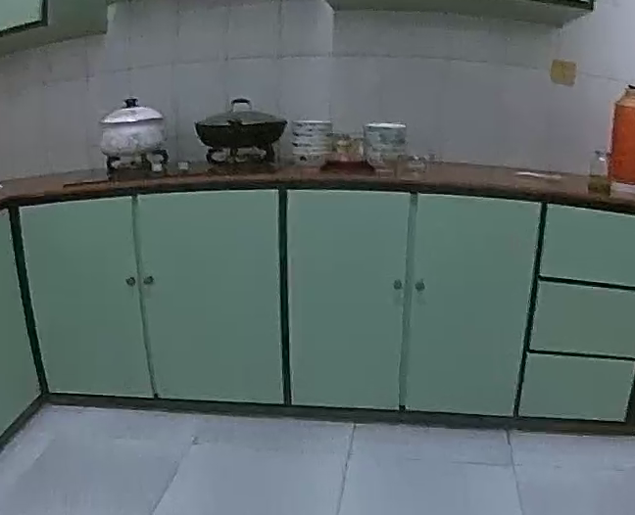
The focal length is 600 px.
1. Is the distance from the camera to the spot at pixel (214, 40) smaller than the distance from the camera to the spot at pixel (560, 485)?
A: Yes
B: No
B
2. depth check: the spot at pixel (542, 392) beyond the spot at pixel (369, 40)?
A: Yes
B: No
B
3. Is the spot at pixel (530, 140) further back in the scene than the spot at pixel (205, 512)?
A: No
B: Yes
B
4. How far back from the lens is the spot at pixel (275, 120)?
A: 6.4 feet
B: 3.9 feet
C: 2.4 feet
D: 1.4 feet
A
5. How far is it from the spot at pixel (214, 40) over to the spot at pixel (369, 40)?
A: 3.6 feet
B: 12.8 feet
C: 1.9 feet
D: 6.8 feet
C
